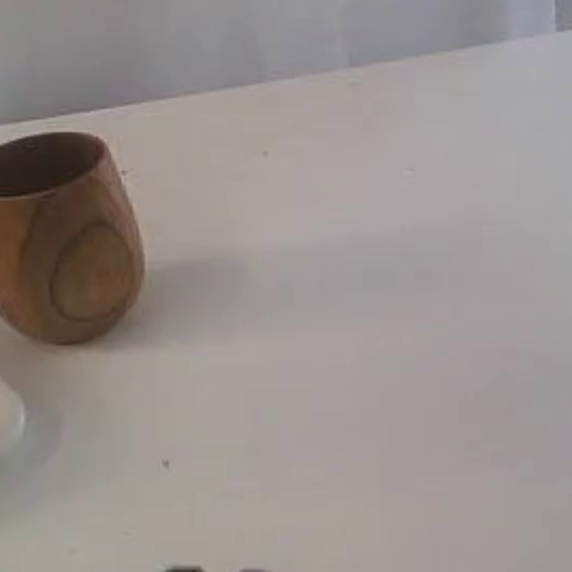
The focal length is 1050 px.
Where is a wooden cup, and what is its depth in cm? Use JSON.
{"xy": [54, 237], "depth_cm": 47.0}
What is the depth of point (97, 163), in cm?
47.7
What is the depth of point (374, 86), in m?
0.706
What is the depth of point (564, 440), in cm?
38.4
